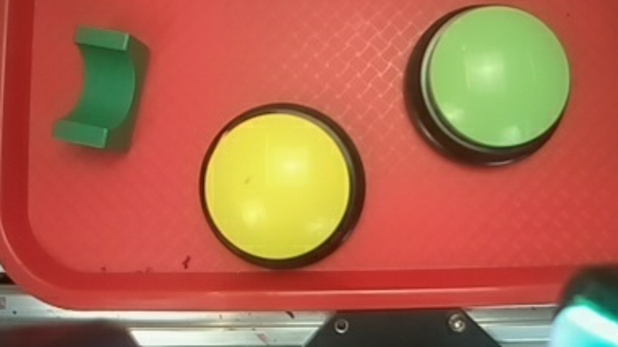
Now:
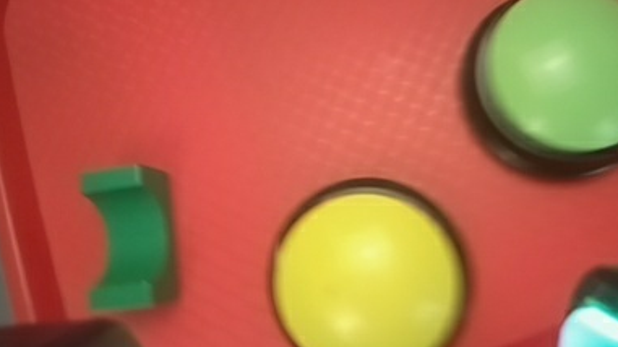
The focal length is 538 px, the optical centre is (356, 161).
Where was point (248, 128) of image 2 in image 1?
[228, 35]
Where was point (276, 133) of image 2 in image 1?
[249, 47]
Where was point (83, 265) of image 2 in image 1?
[55, 100]
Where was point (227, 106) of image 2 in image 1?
[217, 10]
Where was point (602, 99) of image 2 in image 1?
[509, 109]
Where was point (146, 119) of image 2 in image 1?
out of view
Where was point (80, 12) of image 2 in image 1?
out of view
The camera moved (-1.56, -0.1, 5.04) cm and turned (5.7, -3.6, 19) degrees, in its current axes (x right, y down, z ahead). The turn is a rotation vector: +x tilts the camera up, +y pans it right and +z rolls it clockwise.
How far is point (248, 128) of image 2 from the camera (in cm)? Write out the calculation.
Match in image 1: (228, 35)
Lens distortion: small
Corrected for the turn = (228, 35) rotated by (-5.7, 3.6, -19) degrees = (240, 132)
Disparity in x = 240 - 248 = -8 px, too small to triangulate
Depth: about 26.6 cm
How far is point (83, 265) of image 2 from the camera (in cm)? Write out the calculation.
Match in image 1: (55, 100)
Lens distortion: too large to triangulate
Depth: about 26.2 cm
